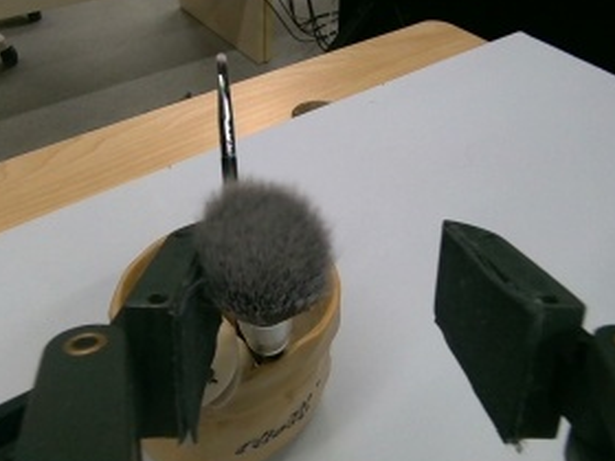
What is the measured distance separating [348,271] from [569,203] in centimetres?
16.3

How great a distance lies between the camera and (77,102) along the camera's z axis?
1429mm

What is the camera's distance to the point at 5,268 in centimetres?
24.8

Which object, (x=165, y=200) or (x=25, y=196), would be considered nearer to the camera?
(x=165, y=200)

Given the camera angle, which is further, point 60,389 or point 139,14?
point 139,14

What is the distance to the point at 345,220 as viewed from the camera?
0.29m

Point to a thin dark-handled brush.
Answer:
[225,121]

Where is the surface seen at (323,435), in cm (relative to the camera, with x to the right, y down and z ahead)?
(0.7, 8.8, 20.4)

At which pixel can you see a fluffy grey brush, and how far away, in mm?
[269, 251], 78 mm

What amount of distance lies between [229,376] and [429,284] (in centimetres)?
16.9

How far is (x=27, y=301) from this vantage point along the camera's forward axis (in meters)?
0.24

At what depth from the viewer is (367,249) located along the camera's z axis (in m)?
0.28

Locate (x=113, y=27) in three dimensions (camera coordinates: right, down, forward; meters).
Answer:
(-0.750, -0.782, 1.788)

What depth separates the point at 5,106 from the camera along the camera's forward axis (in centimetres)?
139.1

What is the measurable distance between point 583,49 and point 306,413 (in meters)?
1.18

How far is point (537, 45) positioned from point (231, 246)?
0.51 m

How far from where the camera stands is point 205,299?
0.08m

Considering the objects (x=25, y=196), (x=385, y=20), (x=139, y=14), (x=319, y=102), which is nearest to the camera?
(x=25, y=196)

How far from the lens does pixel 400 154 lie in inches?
13.56
